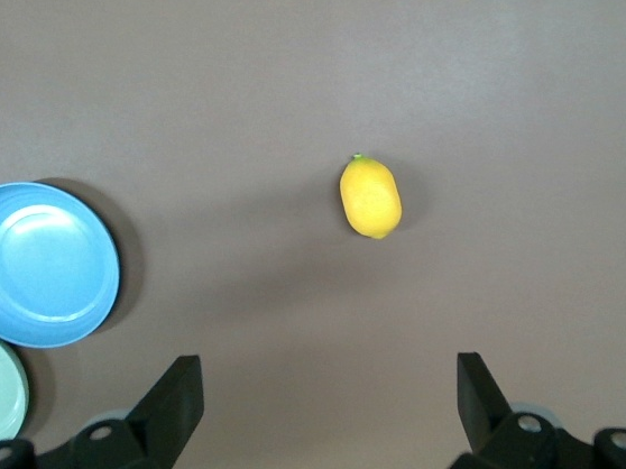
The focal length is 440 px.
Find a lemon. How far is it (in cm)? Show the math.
Location: (369, 195)
Endpoints: (357, 153), (381, 237)
Size in the image = √((381 − 357)² + (237 − 153)²) = 87 px
Physical size ≈ 9.3 cm
Depth = focal length × physical size ÷ size in the image = 440 × 9.3 ÷ 87 = 47.0 cm
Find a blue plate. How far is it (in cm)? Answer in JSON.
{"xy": [48, 264], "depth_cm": 51.1}
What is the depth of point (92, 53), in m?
0.48
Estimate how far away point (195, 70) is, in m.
0.48
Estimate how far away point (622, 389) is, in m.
0.53
